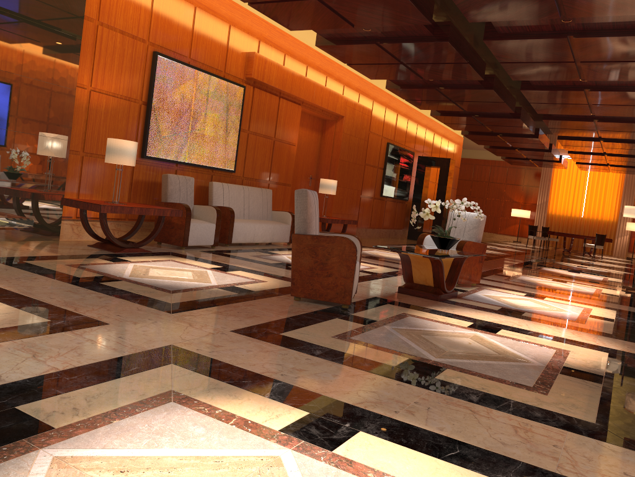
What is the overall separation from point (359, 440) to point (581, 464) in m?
0.89

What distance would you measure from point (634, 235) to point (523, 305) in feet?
68.0

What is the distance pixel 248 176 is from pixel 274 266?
3.25 metres

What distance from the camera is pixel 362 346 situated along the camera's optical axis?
3496mm

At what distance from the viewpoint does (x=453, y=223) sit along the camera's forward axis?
7609 mm

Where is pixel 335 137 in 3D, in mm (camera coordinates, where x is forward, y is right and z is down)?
(12181, 406, -1747)

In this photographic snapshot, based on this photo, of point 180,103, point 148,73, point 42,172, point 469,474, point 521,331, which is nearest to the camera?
point 469,474

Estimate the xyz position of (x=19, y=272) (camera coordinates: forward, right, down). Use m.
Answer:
(4.44, -2.41, 0.45)

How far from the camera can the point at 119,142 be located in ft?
20.3

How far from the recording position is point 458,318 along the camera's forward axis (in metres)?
4.88

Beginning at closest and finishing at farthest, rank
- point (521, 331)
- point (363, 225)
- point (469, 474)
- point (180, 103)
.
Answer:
1. point (469, 474)
2. point (521, 331)
3. point (180, 103)
4. point (363, 225)

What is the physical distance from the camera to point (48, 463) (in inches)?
65.9

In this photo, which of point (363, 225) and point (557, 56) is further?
point (363, 225)

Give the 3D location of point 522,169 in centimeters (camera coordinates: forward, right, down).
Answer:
(2586, 964, -222)

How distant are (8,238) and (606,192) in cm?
2411

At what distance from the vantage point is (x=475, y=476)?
6.39ft

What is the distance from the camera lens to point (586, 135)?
13670 millimetres

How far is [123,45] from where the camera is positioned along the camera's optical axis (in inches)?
277

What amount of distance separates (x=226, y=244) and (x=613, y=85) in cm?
689

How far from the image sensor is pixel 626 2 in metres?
5.64

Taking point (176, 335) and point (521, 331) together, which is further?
point (521, 331)

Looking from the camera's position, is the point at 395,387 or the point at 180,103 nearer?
the point at 395,387

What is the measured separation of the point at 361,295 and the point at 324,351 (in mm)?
2204
